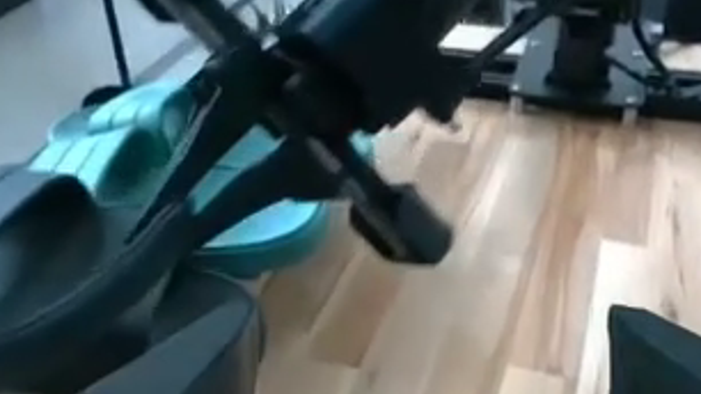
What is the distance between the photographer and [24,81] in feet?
9.707

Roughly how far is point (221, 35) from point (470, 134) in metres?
0.447

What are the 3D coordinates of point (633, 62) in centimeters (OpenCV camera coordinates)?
(29.0, -13.7, 75.1)

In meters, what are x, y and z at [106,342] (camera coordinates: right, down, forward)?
(-0.124, 0.074, 0.380)

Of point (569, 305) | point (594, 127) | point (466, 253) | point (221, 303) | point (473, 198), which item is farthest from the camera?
point (594, 127)

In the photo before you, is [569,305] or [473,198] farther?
[473,198]

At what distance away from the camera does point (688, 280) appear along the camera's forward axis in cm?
52.0

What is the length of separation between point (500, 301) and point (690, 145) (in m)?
0.282

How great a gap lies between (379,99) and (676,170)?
0.434 meters

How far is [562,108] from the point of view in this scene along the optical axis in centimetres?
72.4

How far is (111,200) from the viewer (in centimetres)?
49.2

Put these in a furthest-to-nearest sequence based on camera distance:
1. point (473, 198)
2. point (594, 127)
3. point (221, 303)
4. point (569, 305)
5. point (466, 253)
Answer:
point (594, 127) > point (473, 198) > point (466, 253) > point (569, 305) > point (221, 303)

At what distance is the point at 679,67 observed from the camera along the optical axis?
788mm

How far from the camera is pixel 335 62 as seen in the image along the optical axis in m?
0.286

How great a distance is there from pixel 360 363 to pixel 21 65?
9.868 ft

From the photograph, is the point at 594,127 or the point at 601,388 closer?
the point at 601,388

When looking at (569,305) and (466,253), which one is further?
(466,253)

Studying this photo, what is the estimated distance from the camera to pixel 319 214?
0.483 metres

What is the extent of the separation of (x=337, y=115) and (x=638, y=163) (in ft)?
1.430

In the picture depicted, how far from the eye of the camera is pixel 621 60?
752 millimetres

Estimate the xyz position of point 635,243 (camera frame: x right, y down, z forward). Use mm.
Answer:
(218, 36, 557)

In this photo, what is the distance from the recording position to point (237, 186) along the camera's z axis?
11.55 inches

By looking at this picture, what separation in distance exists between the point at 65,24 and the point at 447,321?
3.360 meters
